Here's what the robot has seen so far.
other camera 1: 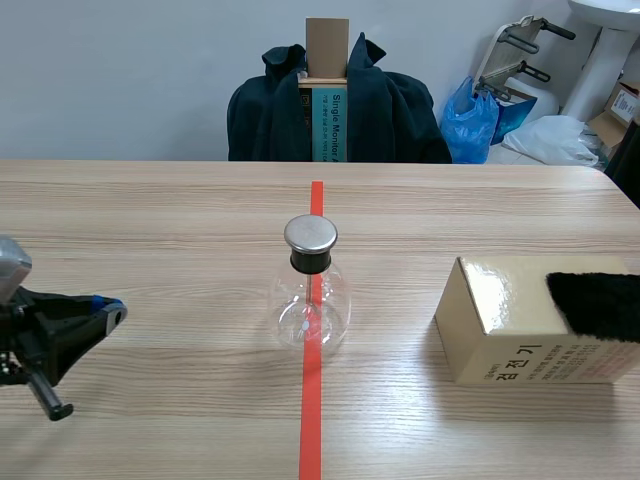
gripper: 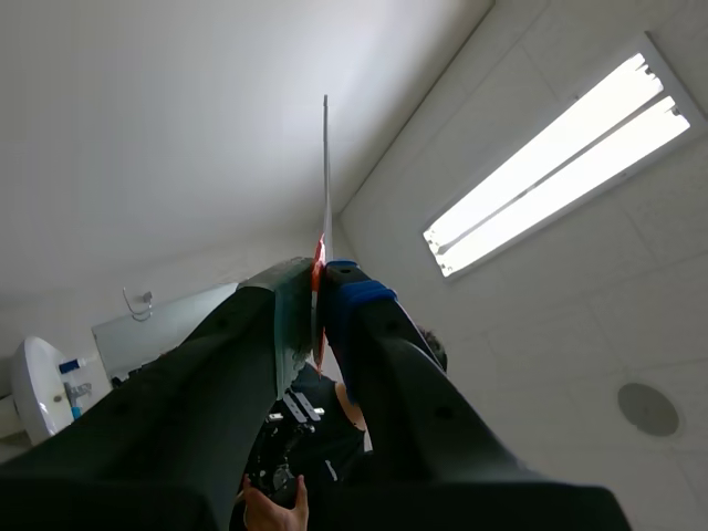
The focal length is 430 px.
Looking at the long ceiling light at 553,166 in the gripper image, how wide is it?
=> 0.24 m.
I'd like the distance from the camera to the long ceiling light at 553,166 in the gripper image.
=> 1.38 m.
